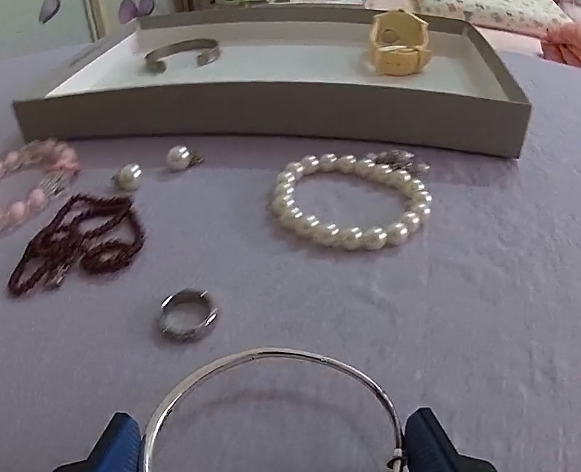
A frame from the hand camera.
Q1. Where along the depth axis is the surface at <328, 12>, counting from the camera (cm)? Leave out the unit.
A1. 39.7

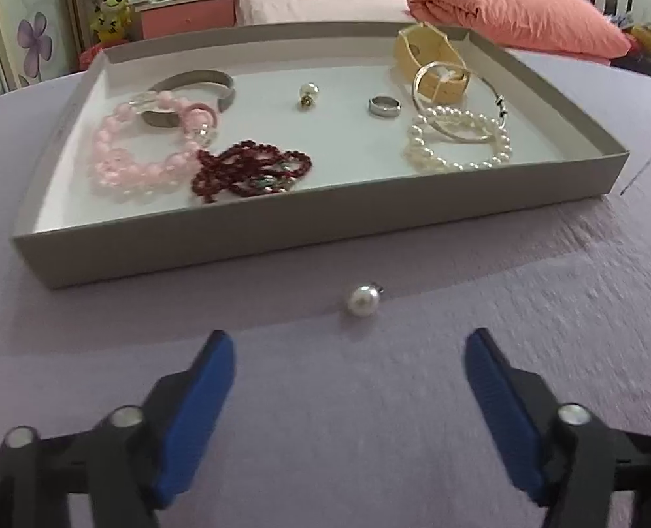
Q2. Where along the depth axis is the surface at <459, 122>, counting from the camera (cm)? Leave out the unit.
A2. 24.5

